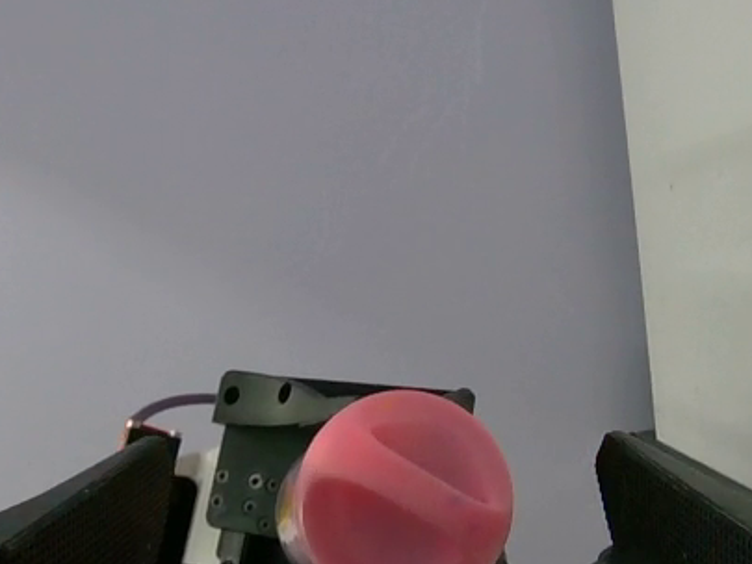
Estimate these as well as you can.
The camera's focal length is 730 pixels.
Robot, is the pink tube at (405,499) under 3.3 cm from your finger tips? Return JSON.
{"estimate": true}
